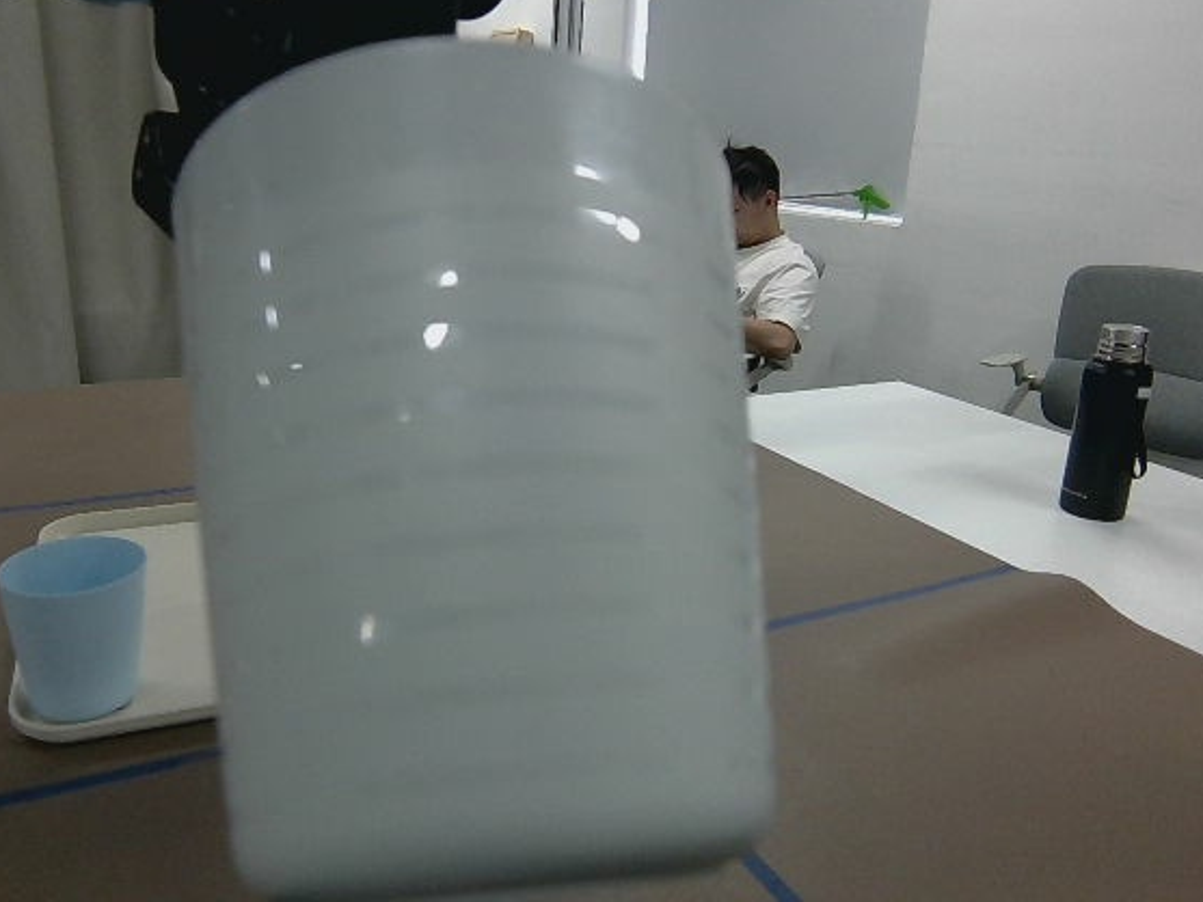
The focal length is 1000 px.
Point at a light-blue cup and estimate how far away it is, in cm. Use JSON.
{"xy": [91, 641], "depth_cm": 54.0}
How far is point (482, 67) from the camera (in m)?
0.11
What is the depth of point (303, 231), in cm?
11.0
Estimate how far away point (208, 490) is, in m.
0.12
